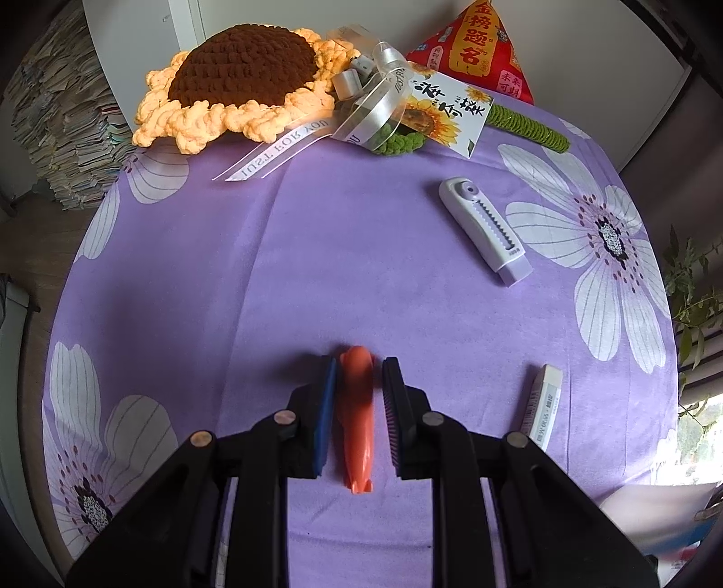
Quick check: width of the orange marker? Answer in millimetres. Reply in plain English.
15 millimetres

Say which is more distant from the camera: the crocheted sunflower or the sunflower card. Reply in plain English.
The more distant is the sunflower card.

